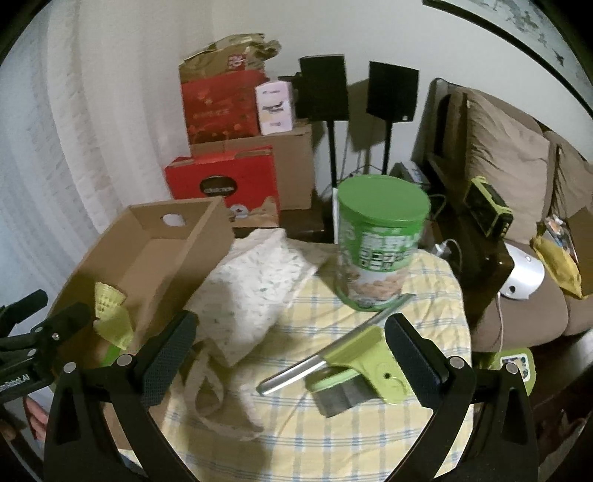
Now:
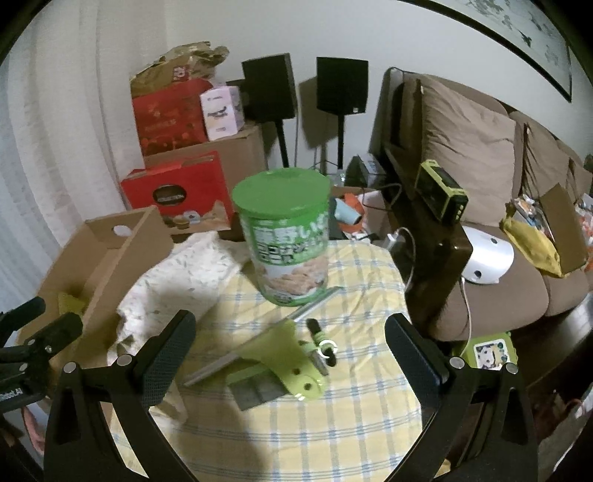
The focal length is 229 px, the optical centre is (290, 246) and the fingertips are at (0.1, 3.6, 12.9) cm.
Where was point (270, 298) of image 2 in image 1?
[350, 302]
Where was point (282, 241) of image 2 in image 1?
[389, 249]
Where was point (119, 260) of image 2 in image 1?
[187, 251]
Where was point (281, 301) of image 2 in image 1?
[362, 306]
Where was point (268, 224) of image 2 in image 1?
[381, 231]
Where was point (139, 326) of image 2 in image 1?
[215, 329]
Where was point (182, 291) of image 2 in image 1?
[254, 291]
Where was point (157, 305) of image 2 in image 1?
[231, 306]
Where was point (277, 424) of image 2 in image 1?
[358, 428]
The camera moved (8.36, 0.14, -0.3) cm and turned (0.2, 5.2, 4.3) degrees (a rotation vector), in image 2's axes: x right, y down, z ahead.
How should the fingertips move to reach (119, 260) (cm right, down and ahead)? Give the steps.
In image 1: (187, 251)
Lens distortion: too large to triangulate
Depth ≈ 24.1 cm
Right of the camera ≈ -22.8 cm
Down from the camera ≈ 1.9 cm
Offset = (right, down, depth) - fingertips = (-22.8, 1.9, 24.1) - (0.1, 3.6, 12.9) = (-22.9, -1.7, 11.2) cm
Between the fingers? no
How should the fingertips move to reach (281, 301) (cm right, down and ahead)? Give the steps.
In image 1: (362, 306)
Lens distortion: too large to triangulate
Depth ≈ 28.6 cm
Right of the camera ≈ -1.2 cm
Down from the camera ≈ 7.1 cm
Offset = (right, down, depth) - fingertips = (-1.2, 7.1, 28.6) - (0.1, 3.6, 12.9) = (-1.3, 3.5, 15.7) cm
Between the fingers? no
